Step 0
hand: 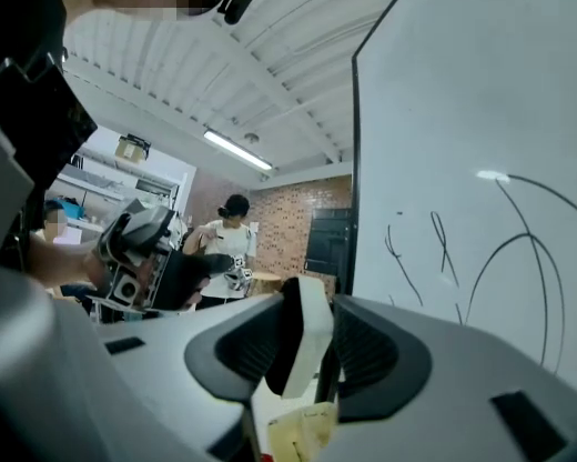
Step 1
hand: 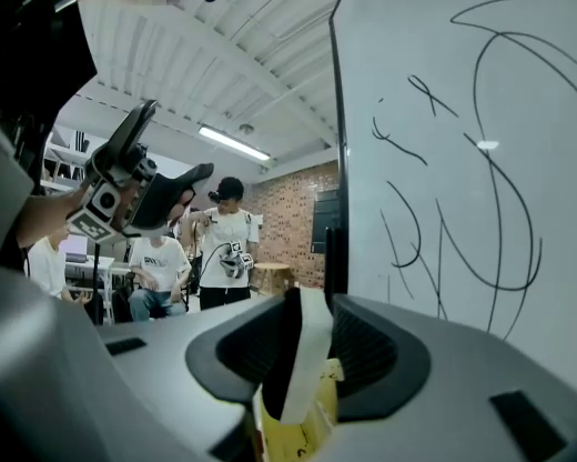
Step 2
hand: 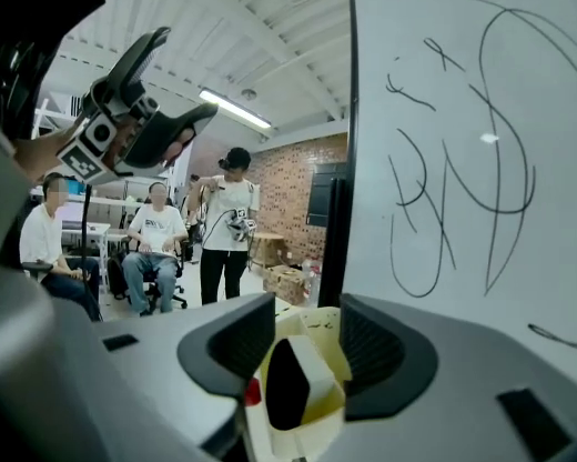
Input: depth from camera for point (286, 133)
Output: Roughly 3.01 m from the viewpoint.
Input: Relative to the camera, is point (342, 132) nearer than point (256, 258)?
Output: yes
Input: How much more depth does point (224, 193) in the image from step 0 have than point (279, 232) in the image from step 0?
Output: By about 1.74 m.
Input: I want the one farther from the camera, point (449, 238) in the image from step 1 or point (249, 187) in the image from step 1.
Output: Point (249, 187) in the image from step 1 is deeper.
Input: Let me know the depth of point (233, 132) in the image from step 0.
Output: It's about 2.42 m away.
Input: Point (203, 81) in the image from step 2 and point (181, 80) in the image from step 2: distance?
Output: Around 0.35 m, point to point.
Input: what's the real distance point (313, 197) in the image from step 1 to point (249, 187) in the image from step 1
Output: Close to 2.01 m.
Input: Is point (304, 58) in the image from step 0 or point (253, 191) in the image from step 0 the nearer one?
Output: Point (304, 58) in the image from step 0 is nearer.
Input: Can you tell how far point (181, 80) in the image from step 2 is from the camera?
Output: Depth: 1.71 m.
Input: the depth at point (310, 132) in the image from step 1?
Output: It's 2.48 m away.
